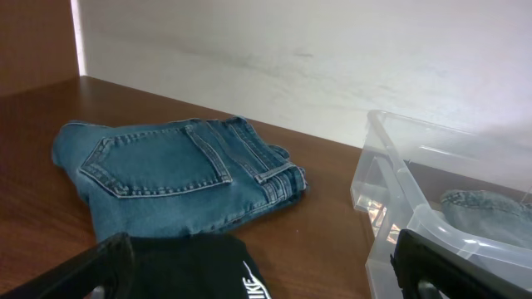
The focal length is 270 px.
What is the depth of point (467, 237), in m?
0.196
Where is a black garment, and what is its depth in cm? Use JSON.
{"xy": [198, 267], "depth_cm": 24.4}
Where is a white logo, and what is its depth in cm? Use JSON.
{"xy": [253, 286], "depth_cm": 23.8}
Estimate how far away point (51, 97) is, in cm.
54.5
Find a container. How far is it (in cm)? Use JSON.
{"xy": [426, 159], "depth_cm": 42.6}
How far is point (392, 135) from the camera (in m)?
0.409
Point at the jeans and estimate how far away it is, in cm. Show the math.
Pixel: (176, 178)
Endpoints: (72, 181), (303, 175)
Size in pixels = √((303 - 72)² + (181 - 175)²) = 231 px
Actual size ≈ 28.0 cm
Distance = focal length × actual size / size in pixels = 270 × 28.0 / 231 = 32.7 cm
